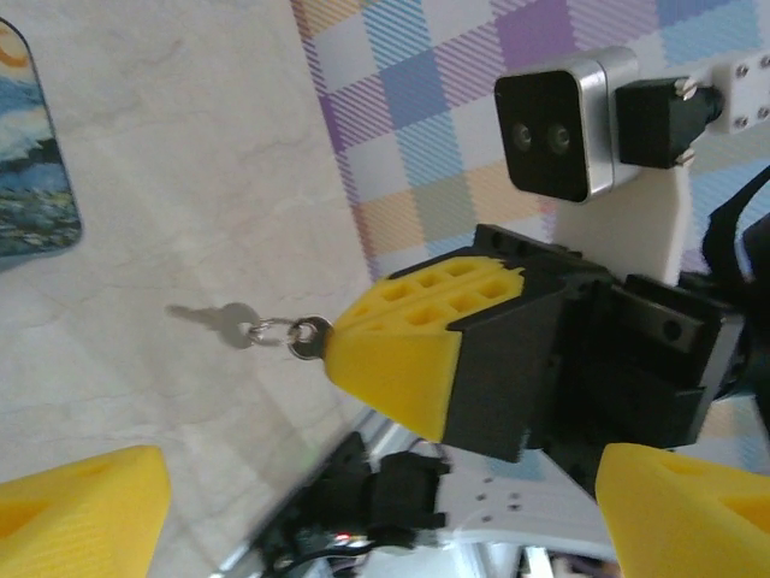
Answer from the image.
### The Starry Night lid: how far in front of the fingers, along the direction the hand points?
approx. 17.6 cm

### hmm, the Starry Night lid... left of my hand or right?
left

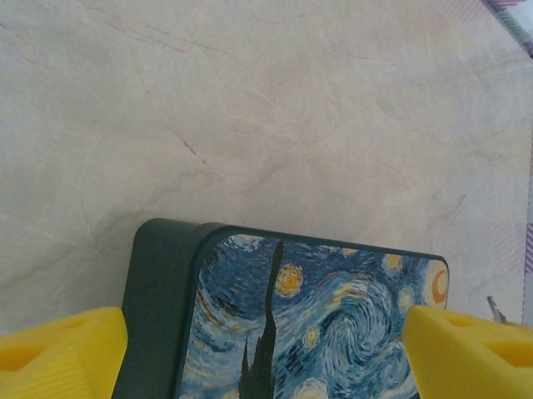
### The Starry Night lid: how far in front of the fingers, along the direction the hand points?
approx. 2.5 cm

### hmm, the Starry Night lid... left of my hand or right?
right

